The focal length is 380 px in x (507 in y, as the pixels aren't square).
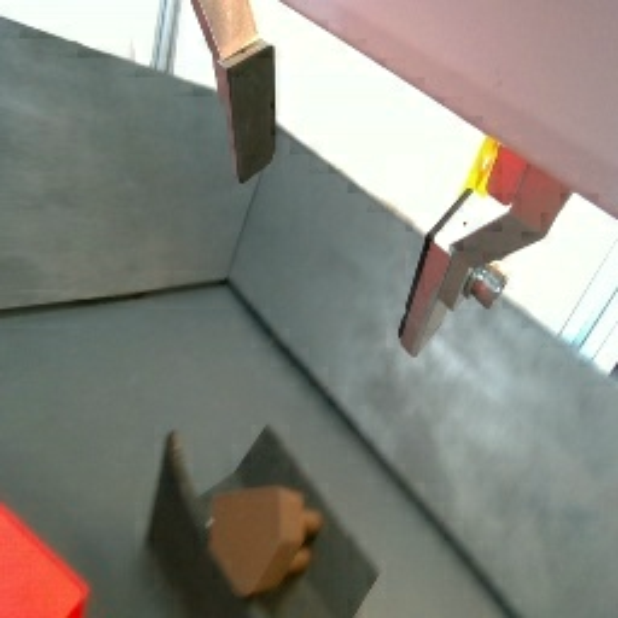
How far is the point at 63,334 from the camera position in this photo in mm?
347

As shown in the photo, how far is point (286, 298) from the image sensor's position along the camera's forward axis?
48.5 centimetres

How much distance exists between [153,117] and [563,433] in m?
0.516

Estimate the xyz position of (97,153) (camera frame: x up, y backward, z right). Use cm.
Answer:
(12.7, -39.9, -21.7)

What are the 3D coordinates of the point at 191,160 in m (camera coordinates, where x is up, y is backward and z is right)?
(0.147, -0.487, -0.142)

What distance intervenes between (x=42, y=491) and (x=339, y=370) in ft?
0.942

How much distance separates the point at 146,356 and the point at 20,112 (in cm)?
20.7

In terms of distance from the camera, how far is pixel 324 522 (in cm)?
27.9

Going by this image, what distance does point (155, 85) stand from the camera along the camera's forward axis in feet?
1.501

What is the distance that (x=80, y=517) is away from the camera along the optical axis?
0.247m

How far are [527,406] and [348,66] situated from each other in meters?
0.491

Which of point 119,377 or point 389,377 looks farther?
point 389,377

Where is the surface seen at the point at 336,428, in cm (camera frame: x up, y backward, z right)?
(-9.5, -40.8, 3.8)

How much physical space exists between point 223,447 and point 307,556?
103 millimetres

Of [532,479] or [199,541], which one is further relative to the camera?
[532,479]

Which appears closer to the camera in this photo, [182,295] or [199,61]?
[182,295]

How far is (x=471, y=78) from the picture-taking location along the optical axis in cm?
7.0

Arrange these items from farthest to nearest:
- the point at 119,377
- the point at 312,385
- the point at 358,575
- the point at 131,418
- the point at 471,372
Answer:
1. the point at 312,385
2. the point at 471,372
3. the point at 119,377
4. the point at 131,418
5. the point at 358,575

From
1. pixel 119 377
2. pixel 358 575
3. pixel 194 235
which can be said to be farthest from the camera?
pixel 194 235

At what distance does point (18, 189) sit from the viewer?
344 millimetres

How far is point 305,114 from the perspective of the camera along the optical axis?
708 millimetres

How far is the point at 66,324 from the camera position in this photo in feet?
1.173

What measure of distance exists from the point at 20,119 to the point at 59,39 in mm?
81
